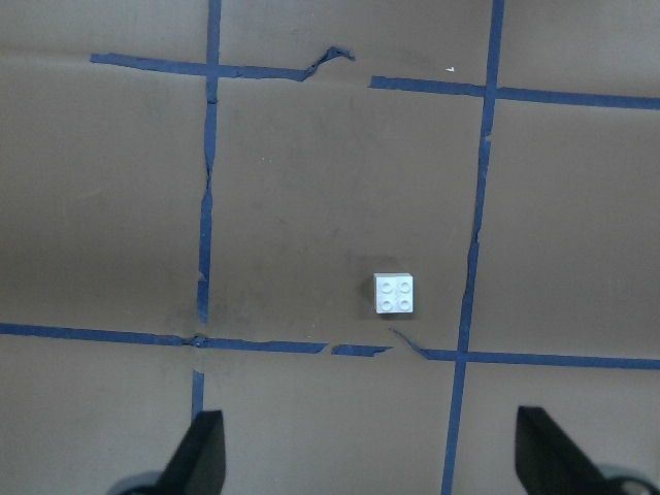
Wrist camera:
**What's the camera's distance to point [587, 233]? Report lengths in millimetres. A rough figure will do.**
432 mm

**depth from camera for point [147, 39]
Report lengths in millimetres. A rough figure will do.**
400 mm

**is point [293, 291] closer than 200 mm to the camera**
No

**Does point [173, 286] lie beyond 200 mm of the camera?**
Yes

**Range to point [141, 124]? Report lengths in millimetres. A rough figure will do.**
408 mm

